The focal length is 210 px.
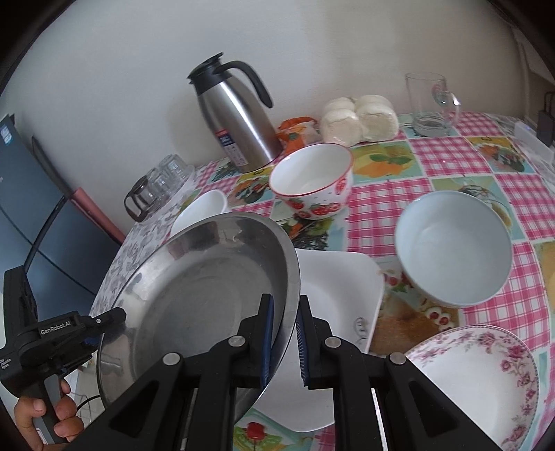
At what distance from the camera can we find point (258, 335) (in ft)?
0.286

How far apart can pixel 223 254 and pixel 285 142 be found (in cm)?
31.4

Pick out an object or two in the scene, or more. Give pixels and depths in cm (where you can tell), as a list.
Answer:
- floral plate [482, 385]
- large steel plate [208, 295]: 18.5 cm
- steel thermos jug [236, 118]: 36.8 cm
- strawberry bowl [312, 180]: 31.2 cm
- white square plate [333, 298]: 19.9 cm
- pale blue bowl [454, 250]: 15.1 cm

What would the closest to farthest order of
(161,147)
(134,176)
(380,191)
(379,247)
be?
(379,247) < (380,191) < (161,147) < (134,176)

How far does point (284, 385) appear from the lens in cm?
15.7

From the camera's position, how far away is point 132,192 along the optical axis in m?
0.549

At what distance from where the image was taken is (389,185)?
0.858 feet

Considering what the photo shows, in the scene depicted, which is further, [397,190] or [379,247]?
[397,190]

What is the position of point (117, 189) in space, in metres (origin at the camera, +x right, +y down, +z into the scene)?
(-0.915, -0.307, 0.896)

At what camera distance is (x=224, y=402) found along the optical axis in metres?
0.049

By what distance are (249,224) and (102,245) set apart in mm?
1524

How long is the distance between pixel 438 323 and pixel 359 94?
0.501 meters

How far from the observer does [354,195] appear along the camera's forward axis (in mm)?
279

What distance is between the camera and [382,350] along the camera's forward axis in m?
0.155

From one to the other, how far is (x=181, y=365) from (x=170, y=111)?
72.7 cm

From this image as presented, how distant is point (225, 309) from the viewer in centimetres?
16.8

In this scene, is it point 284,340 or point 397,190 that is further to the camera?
point 397,190

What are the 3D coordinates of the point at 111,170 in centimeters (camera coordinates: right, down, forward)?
(-87.0, -37.9, 78.3)
